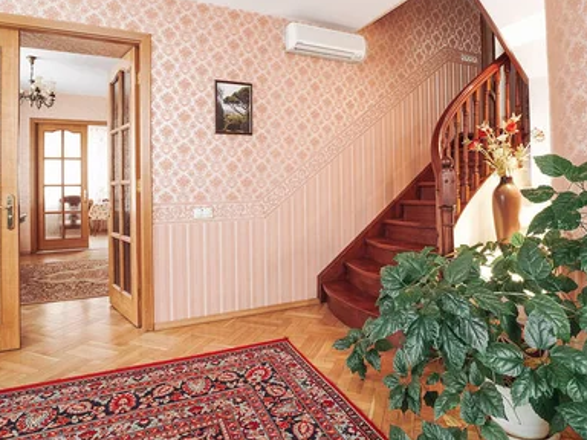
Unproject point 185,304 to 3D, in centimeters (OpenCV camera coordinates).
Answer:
(-89, 68, 319)

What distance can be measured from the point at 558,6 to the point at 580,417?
6.24 feet

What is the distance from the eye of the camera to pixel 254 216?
134 inches

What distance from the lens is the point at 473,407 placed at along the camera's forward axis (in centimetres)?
108

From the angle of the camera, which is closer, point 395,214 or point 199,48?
point 199,48

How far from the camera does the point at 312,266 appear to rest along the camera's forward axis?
3.71 meters

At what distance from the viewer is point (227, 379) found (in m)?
2.28

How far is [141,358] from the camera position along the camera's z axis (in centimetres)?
263

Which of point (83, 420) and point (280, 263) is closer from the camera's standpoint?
point (83, 420)

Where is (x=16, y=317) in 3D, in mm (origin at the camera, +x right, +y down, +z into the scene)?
(-1952, 669, 2733)

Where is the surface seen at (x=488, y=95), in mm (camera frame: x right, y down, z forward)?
(1753, -1129, 3284)

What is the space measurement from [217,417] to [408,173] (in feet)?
10.6

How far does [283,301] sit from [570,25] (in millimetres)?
2881

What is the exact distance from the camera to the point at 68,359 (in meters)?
2.61

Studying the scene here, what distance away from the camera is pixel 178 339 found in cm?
292

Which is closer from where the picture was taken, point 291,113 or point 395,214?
point 291,113

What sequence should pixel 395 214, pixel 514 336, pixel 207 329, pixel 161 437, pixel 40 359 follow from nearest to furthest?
1. pixel 514 336
2. pixel 161 437
3. pixel 40 359
4. pixel 207 329
5. pixel 395 214

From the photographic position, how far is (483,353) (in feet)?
3.33

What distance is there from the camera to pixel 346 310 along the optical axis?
3128 millimetres

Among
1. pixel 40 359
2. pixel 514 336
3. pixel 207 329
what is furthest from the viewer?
pixel 207 329

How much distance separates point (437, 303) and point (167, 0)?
3068mm

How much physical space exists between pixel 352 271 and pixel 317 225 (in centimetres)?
55

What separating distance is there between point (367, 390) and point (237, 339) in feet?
3.65
